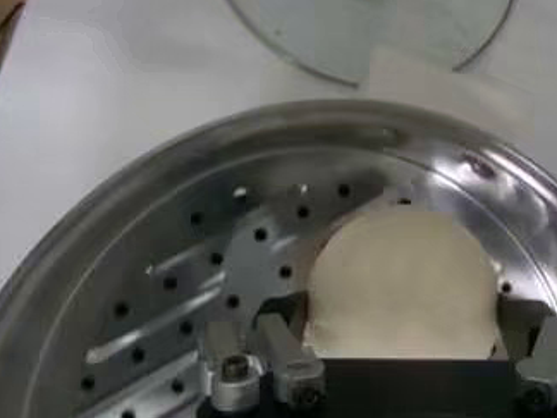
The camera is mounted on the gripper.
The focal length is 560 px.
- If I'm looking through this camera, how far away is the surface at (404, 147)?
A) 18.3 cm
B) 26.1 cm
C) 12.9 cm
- B
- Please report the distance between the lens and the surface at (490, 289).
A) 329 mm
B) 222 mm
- B
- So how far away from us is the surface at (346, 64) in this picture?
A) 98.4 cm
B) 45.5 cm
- B
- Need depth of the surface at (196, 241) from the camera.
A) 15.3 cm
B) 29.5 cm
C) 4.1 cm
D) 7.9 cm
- B
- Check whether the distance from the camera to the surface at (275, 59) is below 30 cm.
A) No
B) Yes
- A
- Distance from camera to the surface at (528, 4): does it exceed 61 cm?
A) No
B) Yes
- A
